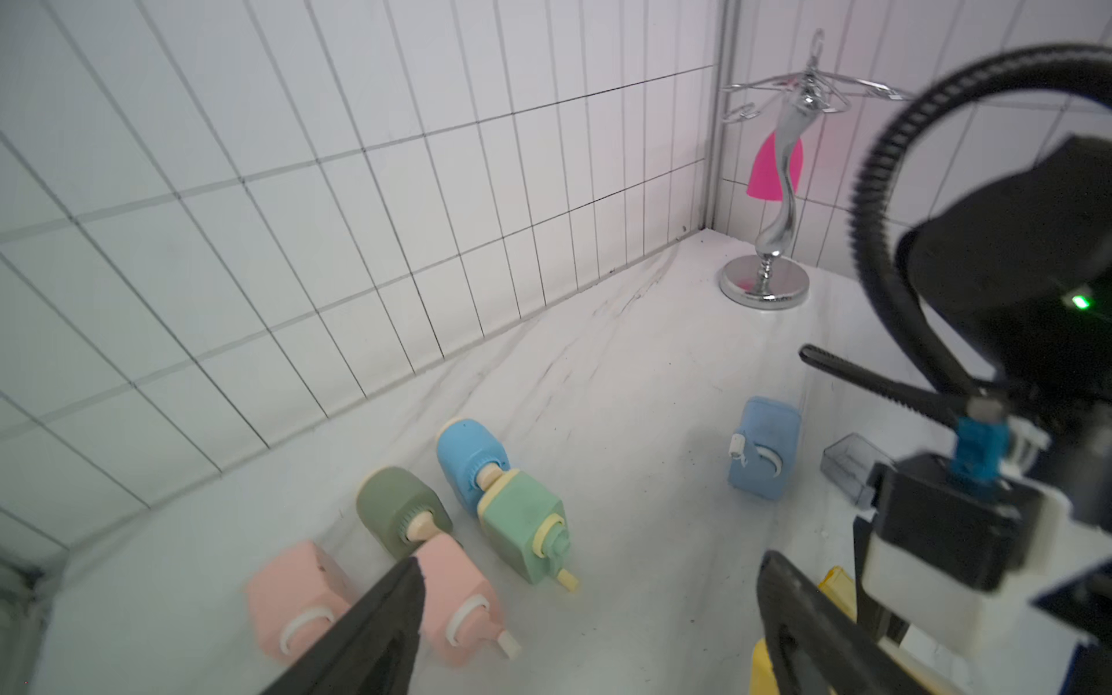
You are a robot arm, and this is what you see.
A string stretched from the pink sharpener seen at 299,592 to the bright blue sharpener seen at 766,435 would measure 16.3 inches.
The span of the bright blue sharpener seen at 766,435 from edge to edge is 2.5 inches.
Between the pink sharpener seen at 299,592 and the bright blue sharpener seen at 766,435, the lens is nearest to the pink sharpener.
